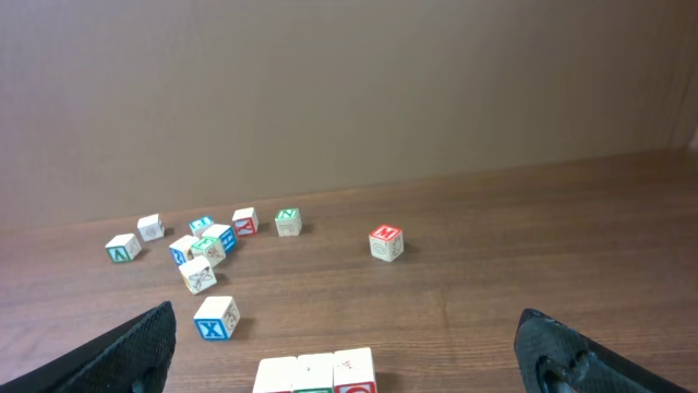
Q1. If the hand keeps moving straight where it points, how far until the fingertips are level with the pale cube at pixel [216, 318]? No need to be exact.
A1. 19 centimeters.

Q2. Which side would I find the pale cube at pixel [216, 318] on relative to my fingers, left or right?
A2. Left.

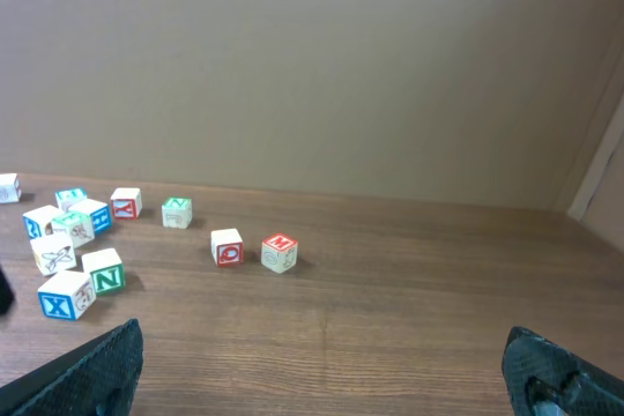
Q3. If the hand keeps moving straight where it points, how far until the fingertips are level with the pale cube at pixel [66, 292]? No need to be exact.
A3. 19 centimeters.

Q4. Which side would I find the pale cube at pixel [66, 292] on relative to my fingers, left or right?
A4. Left.

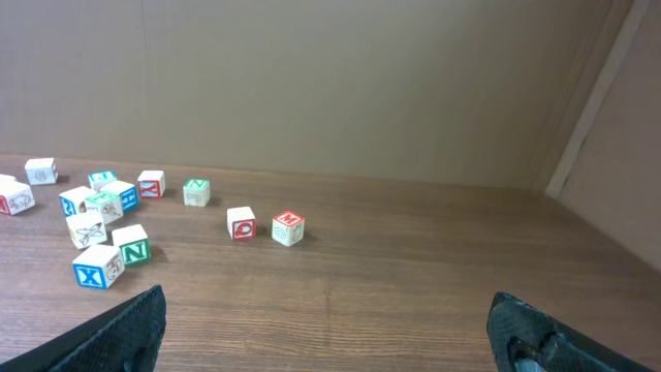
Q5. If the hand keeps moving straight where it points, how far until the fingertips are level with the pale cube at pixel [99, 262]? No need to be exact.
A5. 19 centimeters.

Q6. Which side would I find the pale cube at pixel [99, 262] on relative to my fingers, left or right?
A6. Left.

